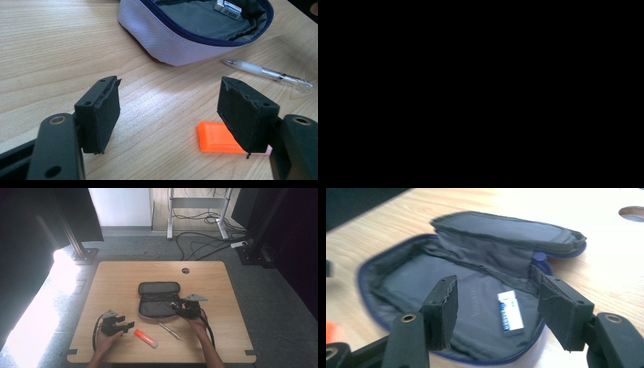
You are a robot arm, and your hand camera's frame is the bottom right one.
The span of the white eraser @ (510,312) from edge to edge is 0.017 m.
